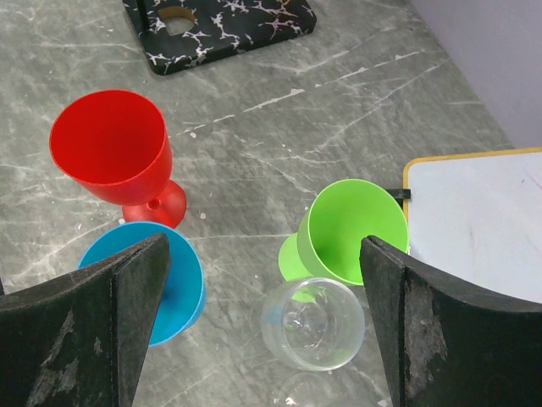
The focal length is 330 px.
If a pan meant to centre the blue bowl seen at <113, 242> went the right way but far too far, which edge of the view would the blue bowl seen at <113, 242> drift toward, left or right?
Right.

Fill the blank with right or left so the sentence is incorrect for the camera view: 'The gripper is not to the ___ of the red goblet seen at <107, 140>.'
Right.

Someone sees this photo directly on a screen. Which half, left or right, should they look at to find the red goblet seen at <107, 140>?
Left.

